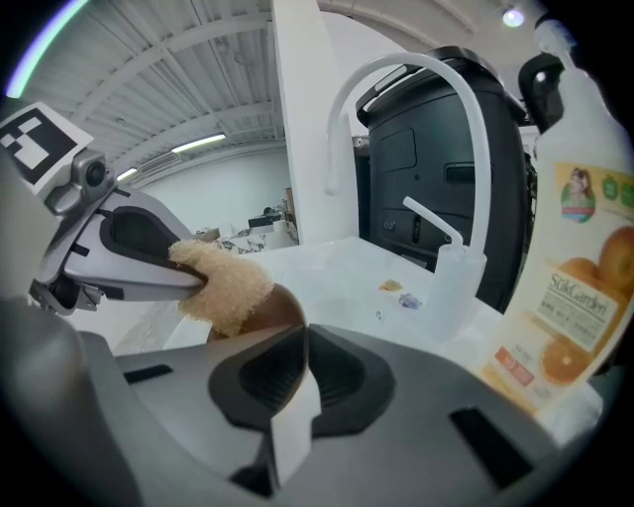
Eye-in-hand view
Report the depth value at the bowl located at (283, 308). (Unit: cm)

13.0 cm

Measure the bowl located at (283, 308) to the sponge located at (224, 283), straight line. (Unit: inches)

2.2 in

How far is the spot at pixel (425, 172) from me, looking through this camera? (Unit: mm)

322 mm

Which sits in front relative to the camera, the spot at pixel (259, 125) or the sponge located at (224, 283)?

the sponge located at (224, 283)

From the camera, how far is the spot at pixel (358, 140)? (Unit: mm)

747 mm

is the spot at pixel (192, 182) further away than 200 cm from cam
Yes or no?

yes

